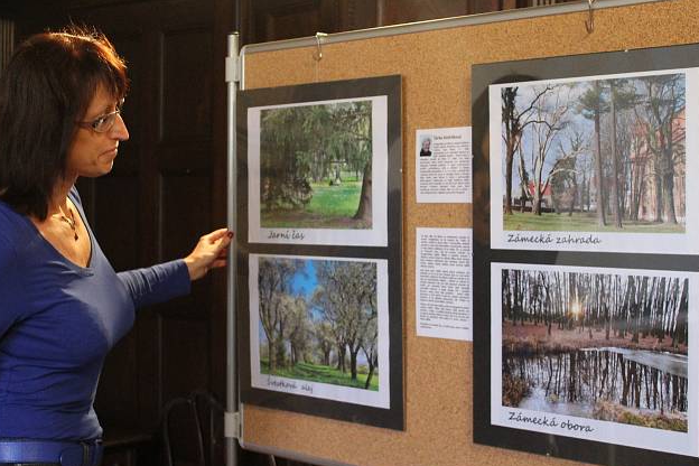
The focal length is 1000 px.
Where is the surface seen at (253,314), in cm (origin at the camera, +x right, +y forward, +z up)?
(-22, 224, -18)

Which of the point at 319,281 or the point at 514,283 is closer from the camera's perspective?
the point at 514,283

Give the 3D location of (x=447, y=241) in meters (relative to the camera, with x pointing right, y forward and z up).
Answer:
(0.19, 1.89, -0.02)

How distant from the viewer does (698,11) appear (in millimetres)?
1600

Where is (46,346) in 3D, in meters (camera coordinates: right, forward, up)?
(-0.51, 1.67, -0.19)

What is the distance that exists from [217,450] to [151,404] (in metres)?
0.40

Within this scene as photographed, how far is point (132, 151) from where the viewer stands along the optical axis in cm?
337

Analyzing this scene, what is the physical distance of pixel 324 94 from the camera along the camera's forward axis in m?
2.09

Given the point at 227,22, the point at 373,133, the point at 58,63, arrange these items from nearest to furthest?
1. the point at 58,63
2. the point at 373,133
3. the point at 227,22

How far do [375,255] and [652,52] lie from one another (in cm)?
67

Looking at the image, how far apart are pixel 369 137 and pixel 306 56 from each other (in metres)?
0.26

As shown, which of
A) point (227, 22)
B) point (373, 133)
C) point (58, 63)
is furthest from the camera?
point (227, 22)

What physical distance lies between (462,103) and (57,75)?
2.39 feet

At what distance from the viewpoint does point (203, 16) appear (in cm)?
318

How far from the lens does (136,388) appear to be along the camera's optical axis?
11.2 feet

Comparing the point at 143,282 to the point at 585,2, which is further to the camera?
the point at 143,282

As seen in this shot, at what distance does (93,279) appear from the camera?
177cm

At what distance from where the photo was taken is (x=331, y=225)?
2.09 m

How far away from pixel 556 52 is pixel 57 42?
0.87 metres

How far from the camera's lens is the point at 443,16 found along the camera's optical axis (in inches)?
98.7

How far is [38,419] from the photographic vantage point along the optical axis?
1681mm

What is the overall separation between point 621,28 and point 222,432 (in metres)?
1.88
